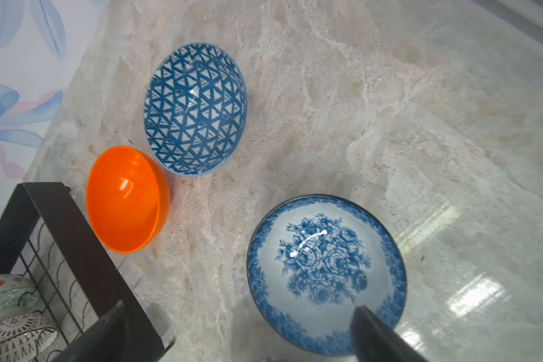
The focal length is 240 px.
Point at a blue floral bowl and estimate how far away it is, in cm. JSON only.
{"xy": [324, 257], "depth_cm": 22.8}
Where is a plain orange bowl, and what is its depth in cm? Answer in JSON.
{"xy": [128, 189], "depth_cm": 29.6}
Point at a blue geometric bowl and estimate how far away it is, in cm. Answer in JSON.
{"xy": [197, 101], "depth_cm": 27.3}
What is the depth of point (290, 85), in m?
0.246
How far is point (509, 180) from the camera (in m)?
0.183
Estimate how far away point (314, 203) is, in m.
0.198
